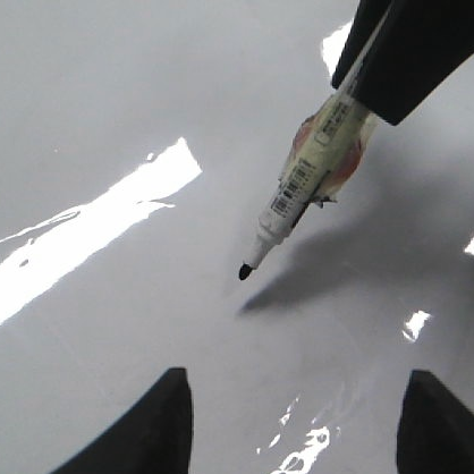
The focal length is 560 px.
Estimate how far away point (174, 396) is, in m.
0.097
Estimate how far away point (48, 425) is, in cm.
20.2
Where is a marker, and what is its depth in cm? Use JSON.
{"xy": [330, 142], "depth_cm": 20.9}
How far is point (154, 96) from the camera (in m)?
0.275
